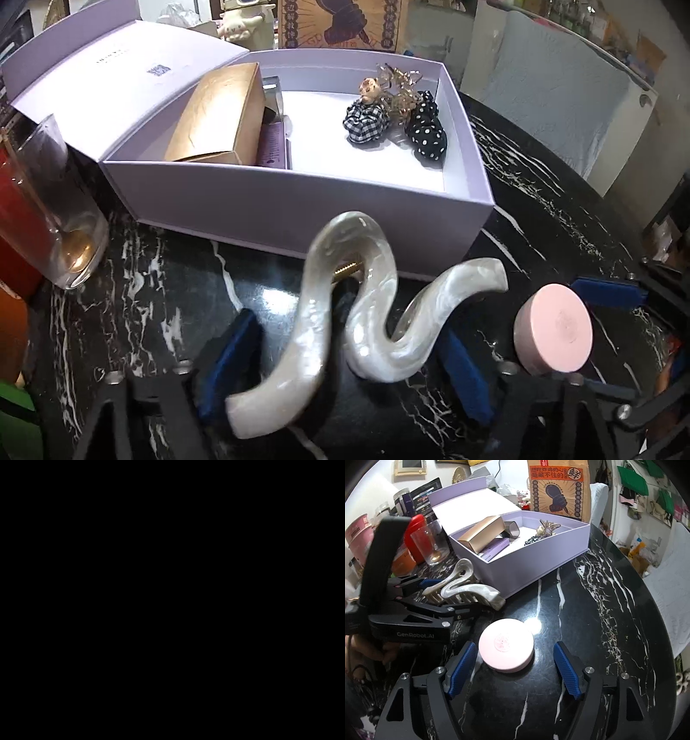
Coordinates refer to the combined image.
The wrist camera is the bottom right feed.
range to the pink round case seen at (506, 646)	10.9 centimetres.
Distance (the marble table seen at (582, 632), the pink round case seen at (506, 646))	8.3 centimetres.
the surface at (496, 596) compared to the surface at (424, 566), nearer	The surface at (496, 596).
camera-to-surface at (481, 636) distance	11.8 centimetres.
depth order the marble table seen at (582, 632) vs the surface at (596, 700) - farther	The marble table seen at (582, 632).
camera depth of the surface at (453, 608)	13.3 centimetres.
